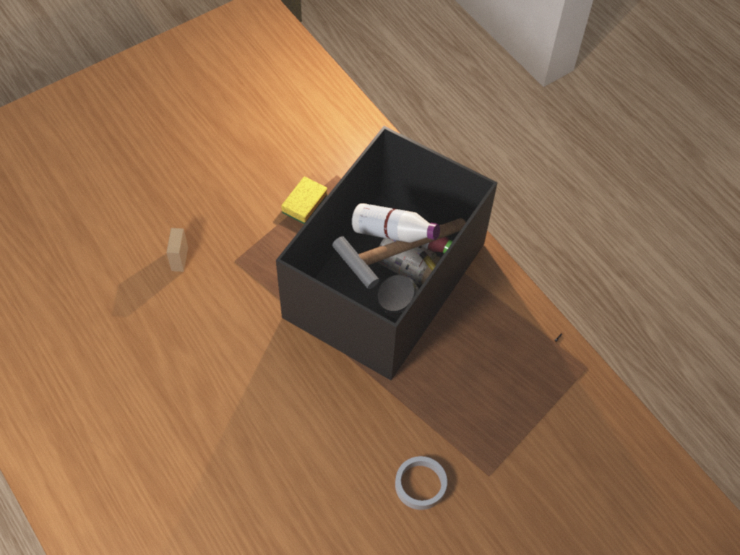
straight-line distance the spot at (424, 265) to the can at (396, 295) (m):
0.08
lens-to-battery at (427, 260) distance (m):
2.04
the sponge at (304, 200) → the battery at (427, 260) length (m):
0.32
camera depth of the sponge at (304, 200) (m):
2.19
distance from camera to the can at (396, 295) (m):
2.05
